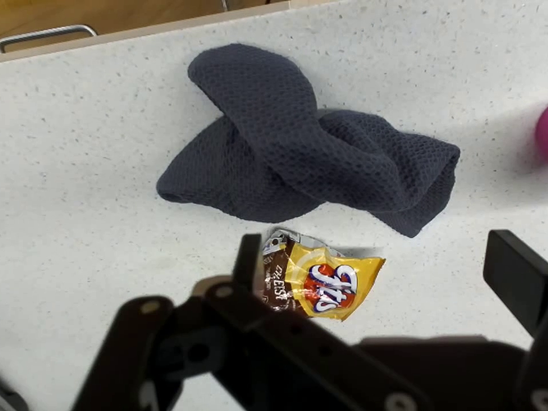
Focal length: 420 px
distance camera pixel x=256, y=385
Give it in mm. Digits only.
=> 101
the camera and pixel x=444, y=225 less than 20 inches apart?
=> yep
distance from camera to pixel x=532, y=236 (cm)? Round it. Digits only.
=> 39
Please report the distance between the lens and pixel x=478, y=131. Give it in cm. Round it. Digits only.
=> 33
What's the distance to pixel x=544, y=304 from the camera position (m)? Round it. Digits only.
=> 0.12
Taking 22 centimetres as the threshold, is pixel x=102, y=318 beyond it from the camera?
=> yep
